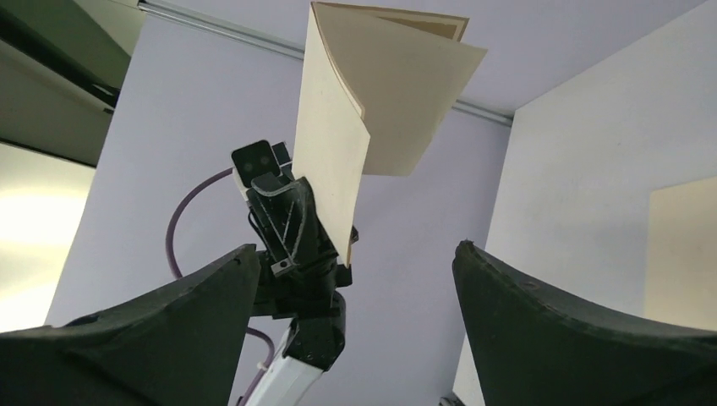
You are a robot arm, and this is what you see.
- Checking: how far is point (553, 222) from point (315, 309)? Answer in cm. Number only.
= 48.9
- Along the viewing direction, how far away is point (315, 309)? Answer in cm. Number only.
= 38.4
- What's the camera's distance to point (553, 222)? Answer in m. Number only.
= 0.652
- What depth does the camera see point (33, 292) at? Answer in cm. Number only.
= 236.5
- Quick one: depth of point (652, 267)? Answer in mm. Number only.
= 440
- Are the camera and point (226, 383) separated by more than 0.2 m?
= no
